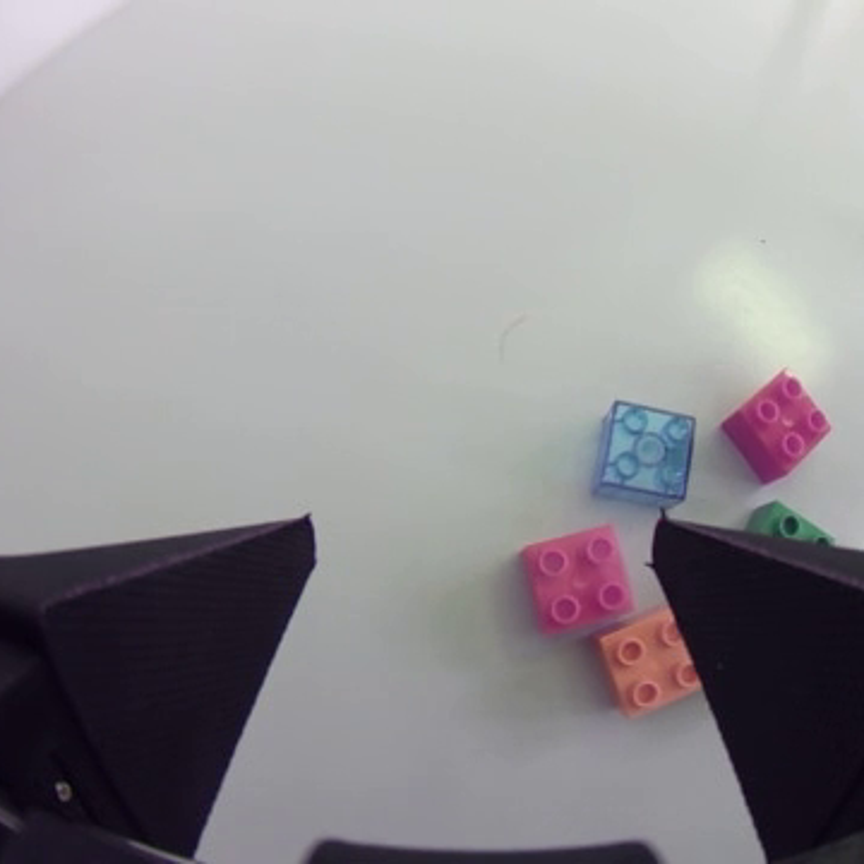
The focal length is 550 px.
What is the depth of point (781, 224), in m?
0.236
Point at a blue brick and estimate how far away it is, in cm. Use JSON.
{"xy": [649, 450], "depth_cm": 18.3}
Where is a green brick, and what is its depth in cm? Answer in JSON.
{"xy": [788, 519], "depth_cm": 16.8}
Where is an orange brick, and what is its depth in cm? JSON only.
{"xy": [649, 661], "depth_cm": 15.6}
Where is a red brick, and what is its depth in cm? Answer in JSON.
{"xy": [579, 579], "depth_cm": 16.7}
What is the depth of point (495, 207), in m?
0.242
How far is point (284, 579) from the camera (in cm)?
9.9
